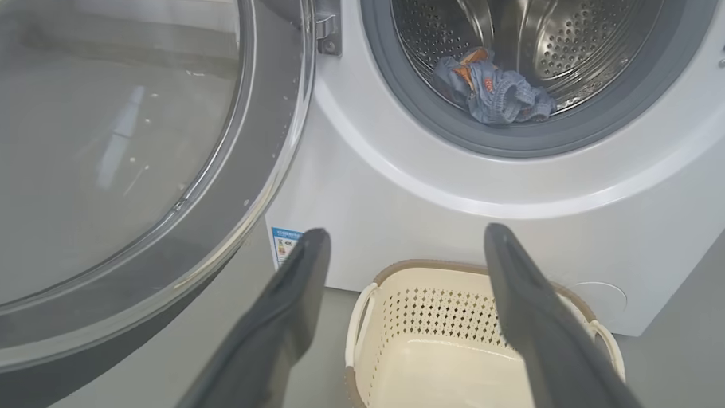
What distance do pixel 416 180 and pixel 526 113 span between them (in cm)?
15.7

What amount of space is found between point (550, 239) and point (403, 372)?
26.3 cm

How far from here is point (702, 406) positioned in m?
0.471

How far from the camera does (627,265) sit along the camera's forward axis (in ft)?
1.493

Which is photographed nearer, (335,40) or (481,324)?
(335,40)

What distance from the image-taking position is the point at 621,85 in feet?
1.184

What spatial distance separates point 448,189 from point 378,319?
7.35 inches

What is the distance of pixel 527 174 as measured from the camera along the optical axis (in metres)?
0.428

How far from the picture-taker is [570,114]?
1.330ft

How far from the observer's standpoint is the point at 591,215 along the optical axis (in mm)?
420

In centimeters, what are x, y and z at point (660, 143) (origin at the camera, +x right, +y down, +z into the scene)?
(31.4, -6.2, 36.2)

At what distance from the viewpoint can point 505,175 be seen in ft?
1.432

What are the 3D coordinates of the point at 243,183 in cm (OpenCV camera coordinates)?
(-7.9, -1.4, 27.2)

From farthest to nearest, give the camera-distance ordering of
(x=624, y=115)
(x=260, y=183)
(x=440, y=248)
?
(x=440, y=248) → (x=624, y=115) → (x=260, y=183)

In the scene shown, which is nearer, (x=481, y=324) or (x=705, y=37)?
(x=705, y=37)

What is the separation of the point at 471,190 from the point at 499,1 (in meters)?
0.372

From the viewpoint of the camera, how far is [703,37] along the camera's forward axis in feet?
0.960

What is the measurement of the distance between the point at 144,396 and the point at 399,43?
0.512 m

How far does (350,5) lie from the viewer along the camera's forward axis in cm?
35.8

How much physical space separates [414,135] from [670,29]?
0.889ft

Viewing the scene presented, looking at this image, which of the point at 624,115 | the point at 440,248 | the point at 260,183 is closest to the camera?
the point at 260,183

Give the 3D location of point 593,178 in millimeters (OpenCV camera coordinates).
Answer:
(262, -28, 407)

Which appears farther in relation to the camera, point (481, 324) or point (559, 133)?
point (481, 324)
